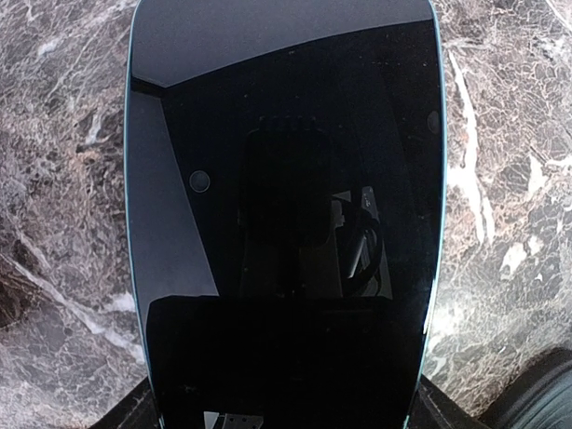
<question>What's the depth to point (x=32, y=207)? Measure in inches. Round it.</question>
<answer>3 in</answer>
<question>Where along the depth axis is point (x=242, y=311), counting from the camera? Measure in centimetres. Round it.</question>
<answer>8 cm</answer>
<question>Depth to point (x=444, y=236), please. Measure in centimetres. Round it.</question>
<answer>10 cm</answer>
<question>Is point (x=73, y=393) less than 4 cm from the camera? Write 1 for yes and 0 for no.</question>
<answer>0</answer>
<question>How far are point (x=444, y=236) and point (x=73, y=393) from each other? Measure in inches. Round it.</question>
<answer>6 in</answer>
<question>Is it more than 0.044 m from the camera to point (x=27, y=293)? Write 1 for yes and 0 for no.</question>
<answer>1</answer>
